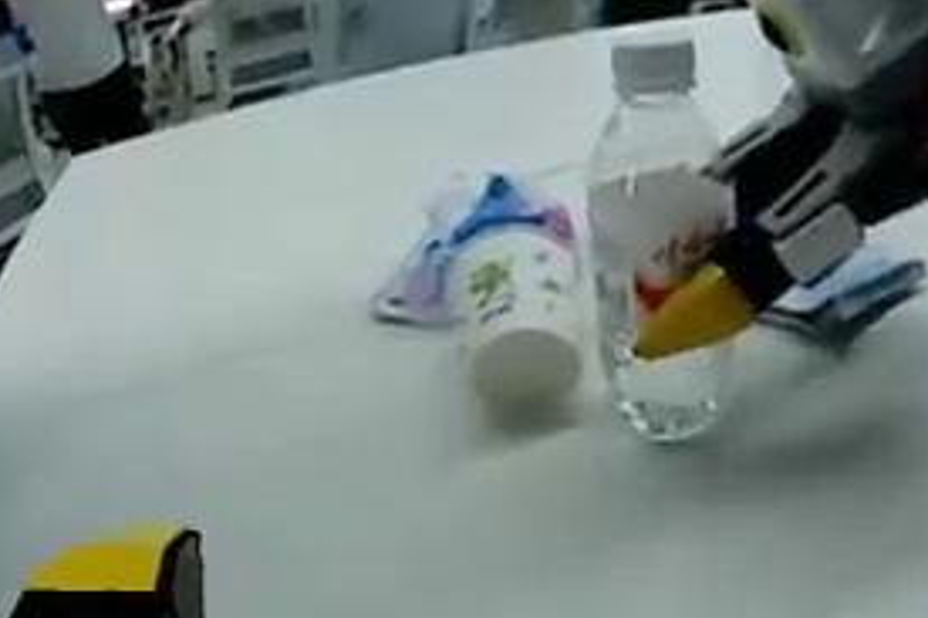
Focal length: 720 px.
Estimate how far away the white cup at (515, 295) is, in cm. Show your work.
Real span ≈ 9.4 cm
Endpoints: (511, 227), (522, 405)
Span in the image = sqrt((522 - 511)^2 + (405 - 227)^2) = 178 px
Distance from the camera = focal length * real span / span in the image = 720 * 9.4 / 178 = 38.0 cm
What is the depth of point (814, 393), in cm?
33.6
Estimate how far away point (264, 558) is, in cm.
26.4
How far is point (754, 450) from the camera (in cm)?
30.7
